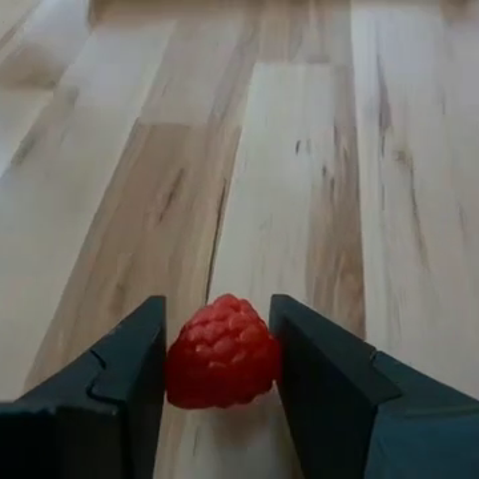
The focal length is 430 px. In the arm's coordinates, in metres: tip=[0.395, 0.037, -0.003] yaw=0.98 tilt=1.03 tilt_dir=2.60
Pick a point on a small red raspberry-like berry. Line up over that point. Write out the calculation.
Small red raspberry-like berry: at (222, 351)
Going straight down, the gripper lands at: (226, 318)
Offset right in the image ≈ -0.001 m
Offset up in the image ≈ -0.014 m
Image right, in the arm's axes = (cos(yaw), sin(yaw)) = (cos(0.98), sin(0.98)) = (0.557, 0.830)
Image up, in the arm's axes = (-sin(yaw), cos(yaw)) = (-0.830, 0.557)
Move = offset right × image right + offset up × image up = -0.001 × (0.557, 0.830) + (-0.014) × (-0.830, 0.557) = (0.011, -0.009) m
New position = tip + move = (0.395, 0.037) + (0.011, -0.009) = (0.406, 0.028) m
Distance to move = √(0.011² + (-0.009)²) = 0.014 m
Lined up before the move (within 0.02 m)? 0.014 < 0.02, so yes
